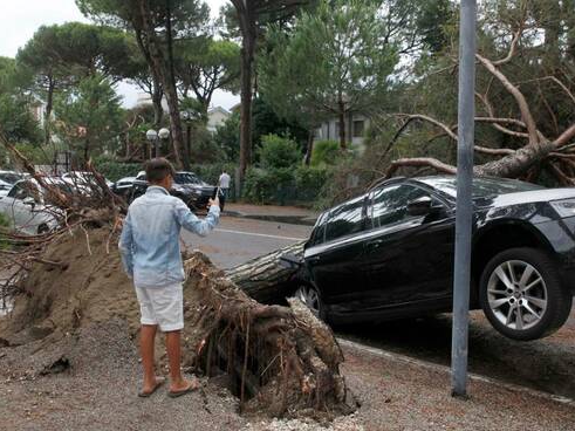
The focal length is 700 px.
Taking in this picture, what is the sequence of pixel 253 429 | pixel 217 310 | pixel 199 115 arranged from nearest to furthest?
pixel 253 429
pixel 217 310
pixel 199 115

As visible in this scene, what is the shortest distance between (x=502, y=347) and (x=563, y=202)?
2.12m

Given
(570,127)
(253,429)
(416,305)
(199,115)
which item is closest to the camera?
(253,429)

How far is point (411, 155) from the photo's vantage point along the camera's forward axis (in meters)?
13.6

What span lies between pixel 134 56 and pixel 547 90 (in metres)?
41.2

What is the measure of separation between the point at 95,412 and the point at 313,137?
38.0 metres

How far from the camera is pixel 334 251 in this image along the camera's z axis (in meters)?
7.03

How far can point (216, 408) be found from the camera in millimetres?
4049

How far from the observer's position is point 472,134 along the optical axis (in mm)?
4517

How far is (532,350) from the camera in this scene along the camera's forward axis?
650 centimetres

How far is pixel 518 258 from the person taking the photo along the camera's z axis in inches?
202

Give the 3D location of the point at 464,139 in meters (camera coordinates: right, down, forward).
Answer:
(1.14, -0.49, 4.46)

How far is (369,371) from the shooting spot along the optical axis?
5.30 meters

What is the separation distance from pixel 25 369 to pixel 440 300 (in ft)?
10.6

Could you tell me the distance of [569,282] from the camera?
4837mm

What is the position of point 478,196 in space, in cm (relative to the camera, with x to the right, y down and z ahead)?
(162, -16, 584)

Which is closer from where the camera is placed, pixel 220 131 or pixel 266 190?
pixel 266 190

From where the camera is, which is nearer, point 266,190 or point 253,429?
point 253,429

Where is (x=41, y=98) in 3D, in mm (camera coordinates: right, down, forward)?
(-21174, -10055, 61479)

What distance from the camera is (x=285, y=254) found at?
815cm

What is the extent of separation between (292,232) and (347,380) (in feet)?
46.7

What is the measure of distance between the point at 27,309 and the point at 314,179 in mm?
23706

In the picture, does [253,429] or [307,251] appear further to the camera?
[307,251]
